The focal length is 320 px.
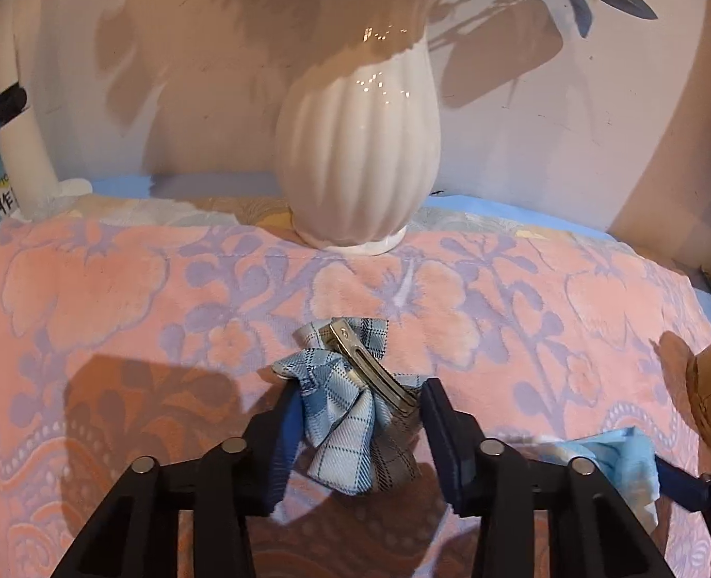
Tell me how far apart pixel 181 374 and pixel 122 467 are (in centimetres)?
5.1

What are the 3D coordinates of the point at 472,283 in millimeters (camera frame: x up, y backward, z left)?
(3, -174, -67)

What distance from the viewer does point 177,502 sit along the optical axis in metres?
0.059

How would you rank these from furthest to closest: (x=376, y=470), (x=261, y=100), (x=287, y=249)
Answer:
(x=261, y=100), (x=287, y=249), (x=376, y=470)

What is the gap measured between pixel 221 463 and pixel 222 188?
0.219m

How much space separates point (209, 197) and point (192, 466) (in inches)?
7.92

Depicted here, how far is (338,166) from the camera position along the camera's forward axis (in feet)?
0.438

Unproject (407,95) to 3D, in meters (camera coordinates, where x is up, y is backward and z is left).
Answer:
(0.086, -0.120, -0.022)

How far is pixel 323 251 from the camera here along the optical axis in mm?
174

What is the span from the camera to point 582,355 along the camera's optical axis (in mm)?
152

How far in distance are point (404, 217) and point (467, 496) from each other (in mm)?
138

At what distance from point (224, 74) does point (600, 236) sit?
0.391 metres

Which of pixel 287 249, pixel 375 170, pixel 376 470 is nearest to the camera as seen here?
pixel 376 470

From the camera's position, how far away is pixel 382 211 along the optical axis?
15.4cm

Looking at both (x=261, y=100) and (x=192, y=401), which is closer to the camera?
(x=192, y=401)

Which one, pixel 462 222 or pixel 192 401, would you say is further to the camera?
pixel 462 222

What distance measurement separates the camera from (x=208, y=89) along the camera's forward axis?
19.2cm

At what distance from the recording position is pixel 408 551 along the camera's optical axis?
0.086 metres

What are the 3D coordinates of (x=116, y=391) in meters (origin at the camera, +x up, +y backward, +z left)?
(-0.044, -0.107, 0.108)

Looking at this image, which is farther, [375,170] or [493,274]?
[493,274]

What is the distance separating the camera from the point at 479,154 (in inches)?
9.37

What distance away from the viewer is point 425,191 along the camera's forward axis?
0.161 m

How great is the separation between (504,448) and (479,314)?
9.9cm
